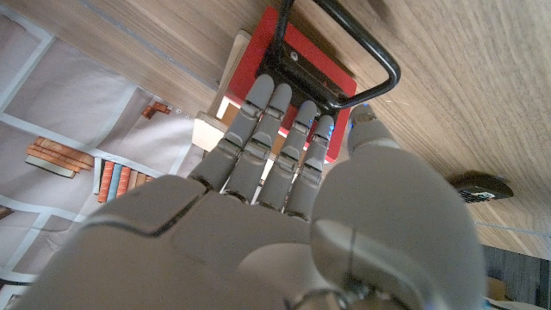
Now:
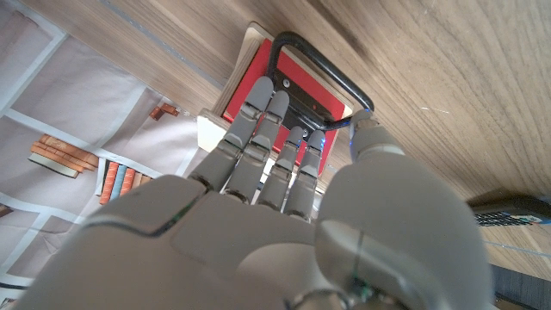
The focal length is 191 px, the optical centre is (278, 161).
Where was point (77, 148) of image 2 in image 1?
[73, 149]
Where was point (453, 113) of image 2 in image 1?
[412, 104]
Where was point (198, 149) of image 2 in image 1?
[191, 145]
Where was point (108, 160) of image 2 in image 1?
[103, 159]
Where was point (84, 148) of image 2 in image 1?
[80, 149]
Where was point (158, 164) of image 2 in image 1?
[153, 161]
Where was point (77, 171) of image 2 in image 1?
[74, 171]
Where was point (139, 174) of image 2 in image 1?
[135, 172]
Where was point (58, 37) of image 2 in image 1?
[46, 40]
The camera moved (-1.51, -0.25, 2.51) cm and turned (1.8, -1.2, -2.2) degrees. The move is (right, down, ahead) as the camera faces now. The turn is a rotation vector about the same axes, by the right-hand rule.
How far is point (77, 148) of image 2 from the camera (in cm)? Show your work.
Match in image 1: (73, 149)
Lens distortion: small
Corrected for the turn = (73, 149) rotated by (-1.8, 1.2, 2.2) degrees = (82, 148)
Disparity in x = 82 - 77 = 5 px, too small to triangulate
Depth ≈ 46.1 cm
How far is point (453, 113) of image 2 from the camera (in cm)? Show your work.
Match in image 1: (412, 104)
Lens distortion: small
Corrected for the turn = (412, 104) rotated by (-1.8, 1.2, 2.2) degrees = (419, 115)
Disparity in x = 419 - 453 = -34 px
Pixels from centre = 419 - 278 = 141 px
Depth = (focal length × move right - pixels from centre × move ahead) / disparity = (191 × (-1.51) - 141 × 2.51) / (-34) = (-288.41 - 353.91) / (-34) = -642.32 / (-34) = 18.9 cm
